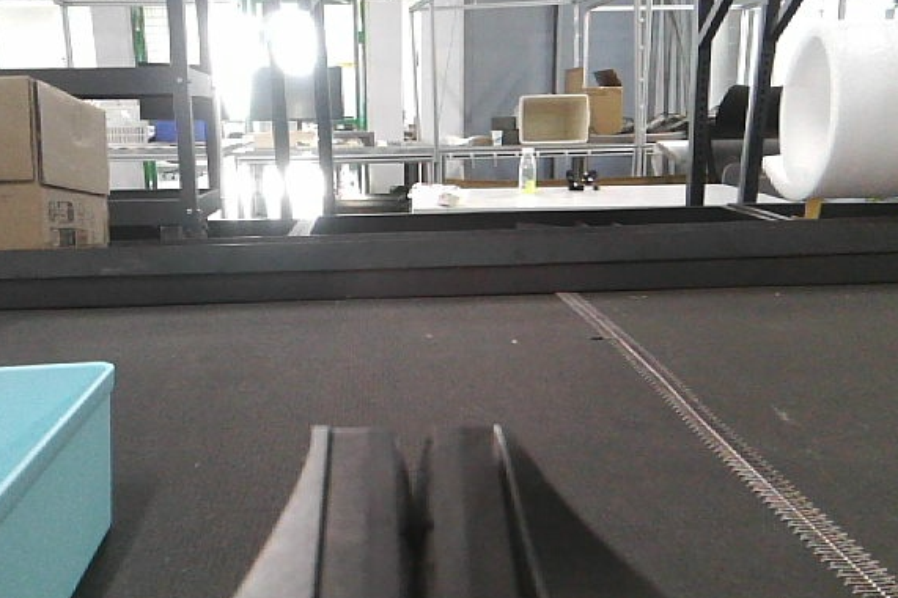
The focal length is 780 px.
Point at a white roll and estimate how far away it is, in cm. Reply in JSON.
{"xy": [850, 104], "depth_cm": 115.0}
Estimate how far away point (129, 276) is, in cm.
97.9
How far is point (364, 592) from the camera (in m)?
0.079
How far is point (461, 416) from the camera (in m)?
0.624
